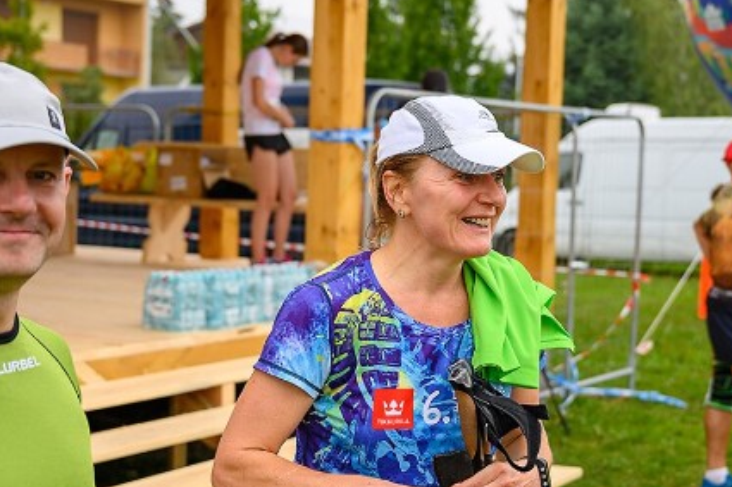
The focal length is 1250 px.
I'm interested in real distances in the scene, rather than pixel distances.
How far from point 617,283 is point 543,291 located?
17098mm

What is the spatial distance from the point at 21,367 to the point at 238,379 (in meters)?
4.28

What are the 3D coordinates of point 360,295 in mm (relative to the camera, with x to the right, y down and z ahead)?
(-9, 96, 2322)

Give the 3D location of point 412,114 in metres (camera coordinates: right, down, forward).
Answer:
(0.09, -0.24, 2.38)

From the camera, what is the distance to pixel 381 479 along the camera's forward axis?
7.53 feet

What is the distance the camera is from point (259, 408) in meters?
2.30

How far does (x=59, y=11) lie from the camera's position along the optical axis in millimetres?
54048

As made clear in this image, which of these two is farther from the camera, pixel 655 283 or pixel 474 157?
pixel 655 283

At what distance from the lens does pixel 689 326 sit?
14.6 metres

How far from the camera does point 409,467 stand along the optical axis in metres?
2.30

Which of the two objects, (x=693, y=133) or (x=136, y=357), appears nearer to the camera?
(x=136, y=357)

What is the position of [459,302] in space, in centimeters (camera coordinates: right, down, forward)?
(18, 11, 240)

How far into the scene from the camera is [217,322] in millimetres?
6803

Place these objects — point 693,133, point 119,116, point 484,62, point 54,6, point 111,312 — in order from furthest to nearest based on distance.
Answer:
1. point 54,6
2. point 484,62
3. point 693,133
4. point 119,116
5. point 111,312

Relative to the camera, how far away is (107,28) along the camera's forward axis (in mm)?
56482

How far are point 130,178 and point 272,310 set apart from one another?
3.75 metres

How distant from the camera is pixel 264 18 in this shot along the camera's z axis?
22.7 m

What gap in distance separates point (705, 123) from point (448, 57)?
5474mm

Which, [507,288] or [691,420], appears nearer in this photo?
[507,288]

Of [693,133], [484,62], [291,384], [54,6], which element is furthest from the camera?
[54,6]

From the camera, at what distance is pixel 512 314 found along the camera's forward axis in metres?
2.40

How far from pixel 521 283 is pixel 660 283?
17.0 metres

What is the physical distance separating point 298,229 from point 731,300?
27.7 ft
